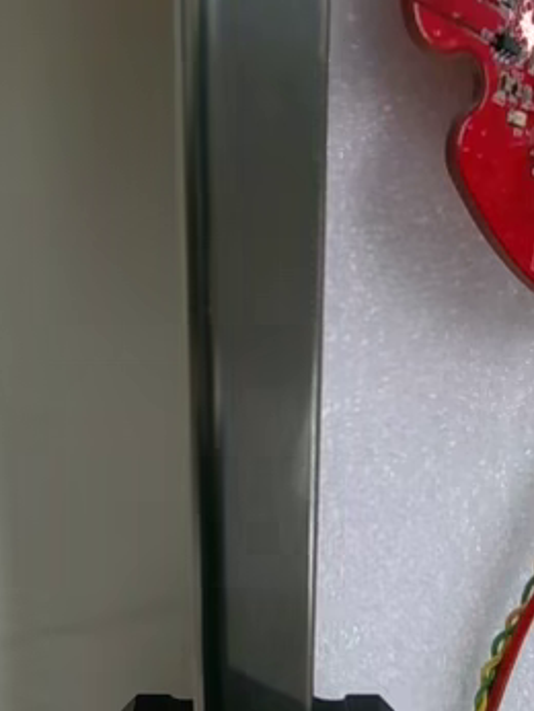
- the point at column 463, row 214 depth (from camera) (meters): 0.149
- the point at column 401, row 126 range from camera (meters): 0.137
- viewer distance to the point at column 469, row 412 (meters): 0.165
- the point at column 456, row 683 depth estimate (meters): 0.190
